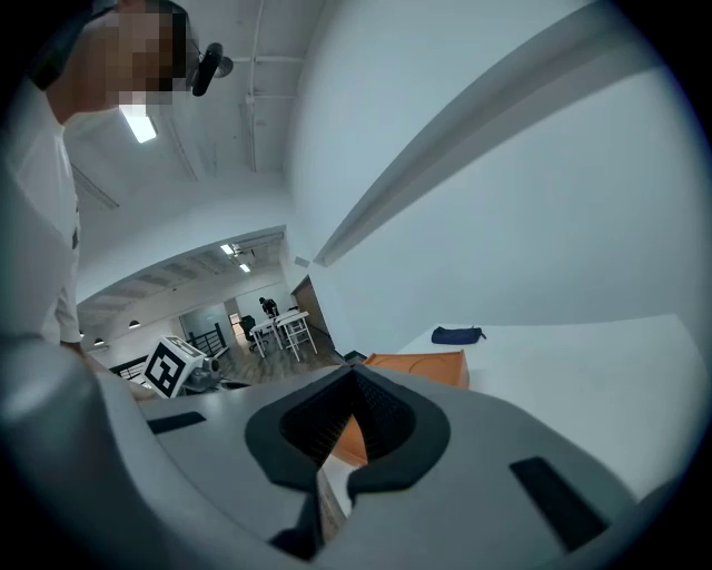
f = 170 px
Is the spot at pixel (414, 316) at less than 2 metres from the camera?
Yep.

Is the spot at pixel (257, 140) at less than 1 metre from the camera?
Nope.

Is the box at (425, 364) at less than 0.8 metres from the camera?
Yep.

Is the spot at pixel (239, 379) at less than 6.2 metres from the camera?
Yep.

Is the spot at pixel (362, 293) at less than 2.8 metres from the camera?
Yep.

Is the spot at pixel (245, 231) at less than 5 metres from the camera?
Yep.

